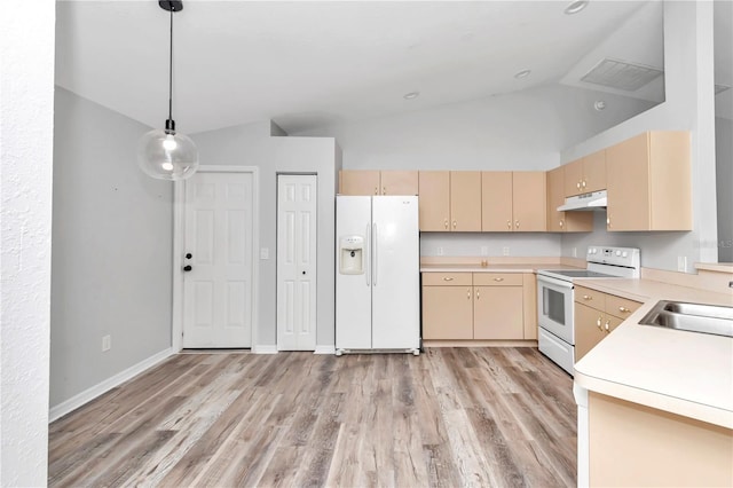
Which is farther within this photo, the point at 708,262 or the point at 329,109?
the point at 329,109

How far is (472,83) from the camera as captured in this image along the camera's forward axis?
3760mm

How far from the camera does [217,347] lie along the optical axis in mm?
3705

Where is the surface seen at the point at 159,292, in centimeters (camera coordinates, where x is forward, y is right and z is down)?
(342, -208, 49)

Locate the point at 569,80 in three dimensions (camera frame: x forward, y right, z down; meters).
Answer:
(4.13, 2.47, -1.98)

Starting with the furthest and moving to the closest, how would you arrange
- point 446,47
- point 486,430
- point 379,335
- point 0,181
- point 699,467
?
point 379,335 > point 446,47 > point 486,430 > point 699,467 > point 0,181

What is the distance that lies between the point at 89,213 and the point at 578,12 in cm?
410

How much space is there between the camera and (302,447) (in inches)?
78.8

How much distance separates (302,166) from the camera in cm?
369

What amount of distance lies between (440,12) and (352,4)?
661 millimetres

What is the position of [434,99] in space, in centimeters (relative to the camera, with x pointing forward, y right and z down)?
(405, 81, -172)

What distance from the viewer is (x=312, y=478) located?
1.75m

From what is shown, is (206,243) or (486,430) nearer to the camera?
(486,430)

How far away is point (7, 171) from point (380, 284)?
3188 millimetres

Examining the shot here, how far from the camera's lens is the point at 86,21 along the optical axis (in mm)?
1847

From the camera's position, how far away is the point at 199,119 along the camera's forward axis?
10.9 feet

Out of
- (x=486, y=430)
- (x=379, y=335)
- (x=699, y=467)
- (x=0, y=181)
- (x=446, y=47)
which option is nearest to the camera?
(x=0, y=181)

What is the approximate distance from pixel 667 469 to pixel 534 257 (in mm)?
3715

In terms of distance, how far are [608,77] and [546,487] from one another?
4.17 m

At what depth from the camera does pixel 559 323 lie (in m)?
3.18

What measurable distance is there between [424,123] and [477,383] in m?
3.11

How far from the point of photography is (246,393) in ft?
8.86

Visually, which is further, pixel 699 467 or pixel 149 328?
pixel 149 328
